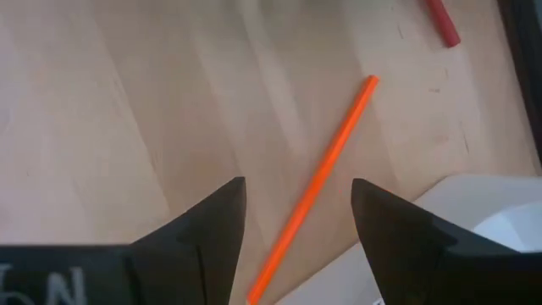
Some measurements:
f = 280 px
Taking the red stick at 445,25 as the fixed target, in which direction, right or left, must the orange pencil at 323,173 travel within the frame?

right

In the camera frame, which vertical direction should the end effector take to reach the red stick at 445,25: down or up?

up

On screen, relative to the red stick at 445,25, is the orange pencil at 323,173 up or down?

down

